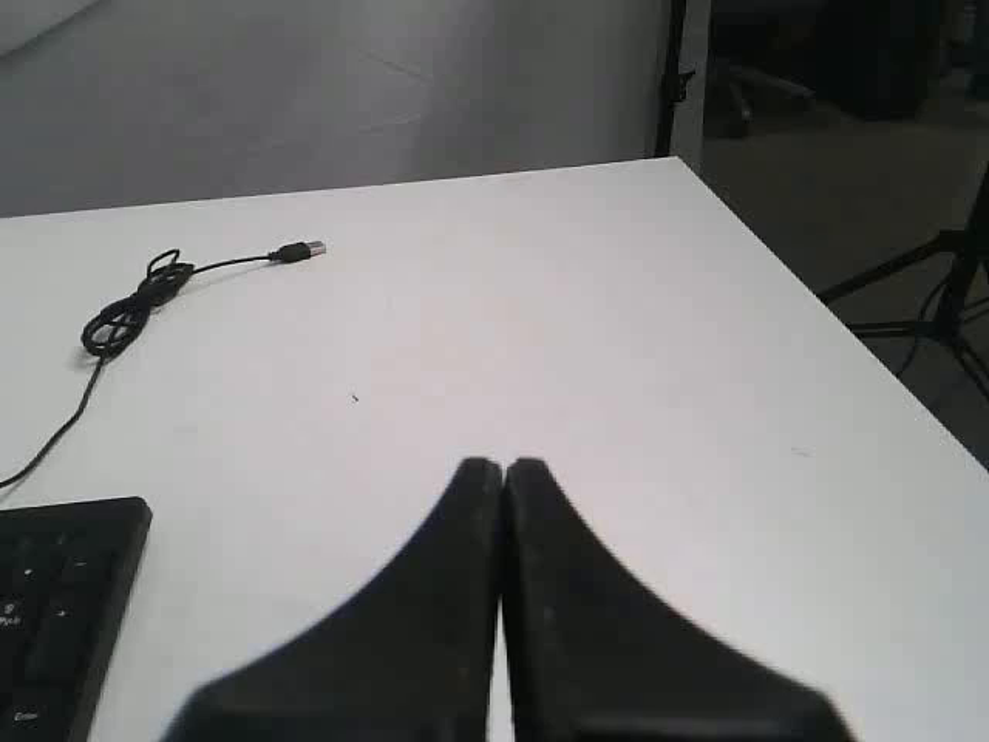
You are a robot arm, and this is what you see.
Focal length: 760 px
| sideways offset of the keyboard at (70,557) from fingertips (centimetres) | left 17.1 |
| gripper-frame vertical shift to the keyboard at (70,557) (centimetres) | down 11.8 |
